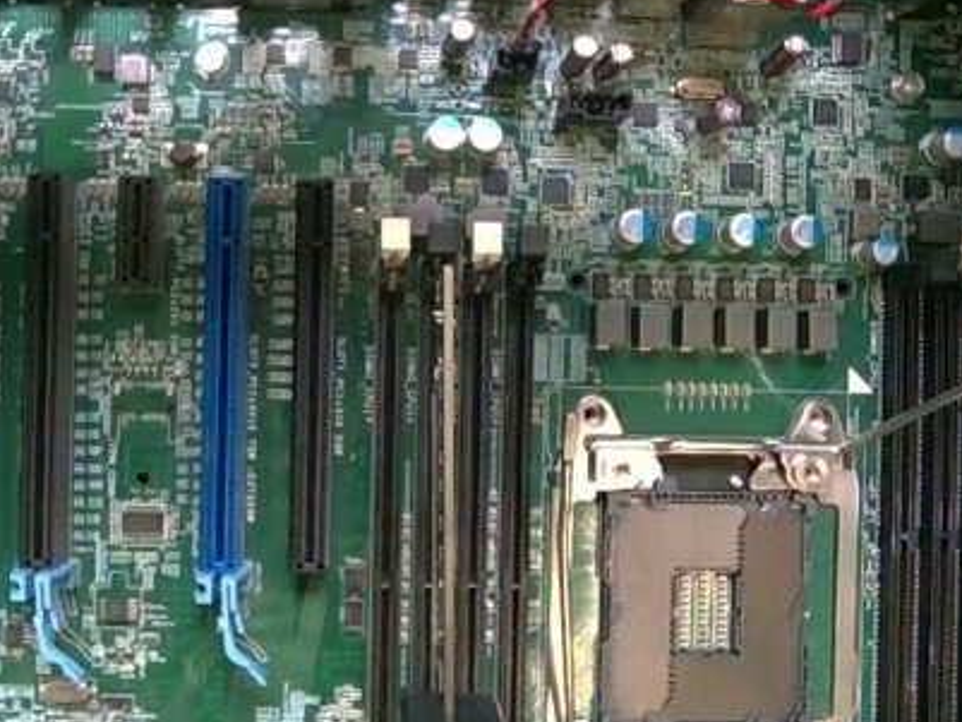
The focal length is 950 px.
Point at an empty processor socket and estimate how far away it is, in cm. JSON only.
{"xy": [706, 598], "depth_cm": 23.1}
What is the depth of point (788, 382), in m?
0.234
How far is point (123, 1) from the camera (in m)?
0.226
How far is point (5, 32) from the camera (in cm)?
22.6
